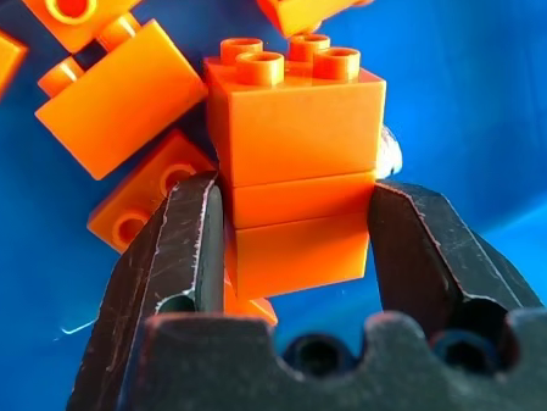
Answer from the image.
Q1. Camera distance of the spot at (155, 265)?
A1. 7 centimeters.

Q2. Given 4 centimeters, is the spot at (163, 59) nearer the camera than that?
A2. No.

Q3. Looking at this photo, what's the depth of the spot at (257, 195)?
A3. 10 centimeters.

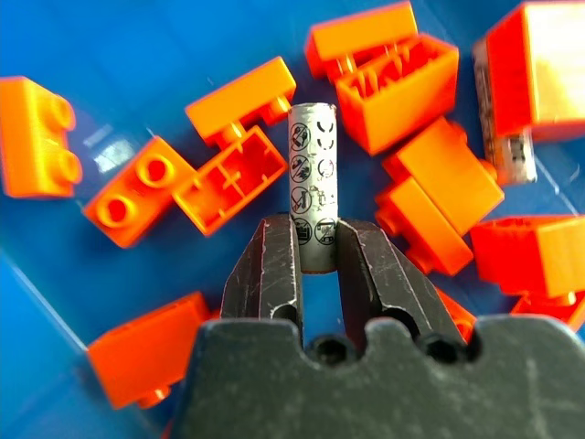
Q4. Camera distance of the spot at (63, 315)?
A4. 11 centimeters.

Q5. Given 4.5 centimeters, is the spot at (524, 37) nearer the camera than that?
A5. No.

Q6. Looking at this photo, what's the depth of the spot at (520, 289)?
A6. 10 centimeters.

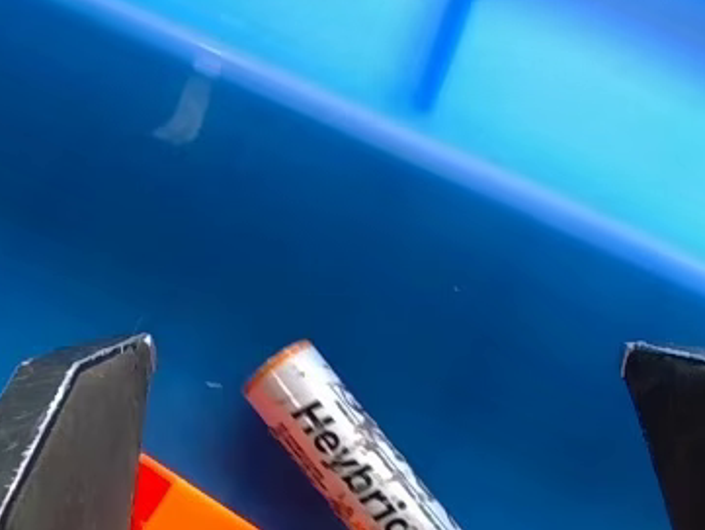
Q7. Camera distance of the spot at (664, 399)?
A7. 9 centimeters.

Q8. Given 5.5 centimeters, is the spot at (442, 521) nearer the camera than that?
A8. No.

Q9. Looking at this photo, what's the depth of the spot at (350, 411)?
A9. 12 centimeters.

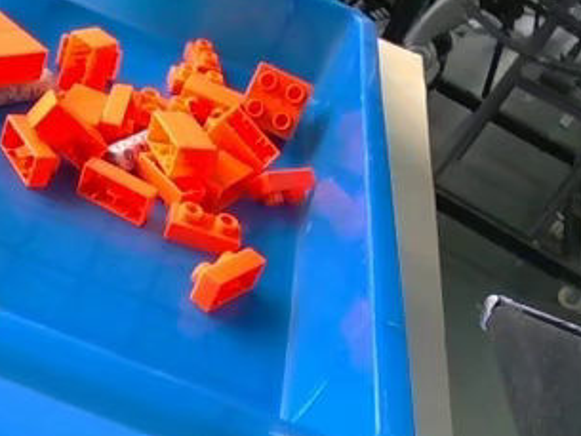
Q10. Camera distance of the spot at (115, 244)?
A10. 29 centimeters.

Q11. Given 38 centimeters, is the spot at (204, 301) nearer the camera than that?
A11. Yes.

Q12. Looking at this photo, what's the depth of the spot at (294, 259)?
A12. 33 centimeters.

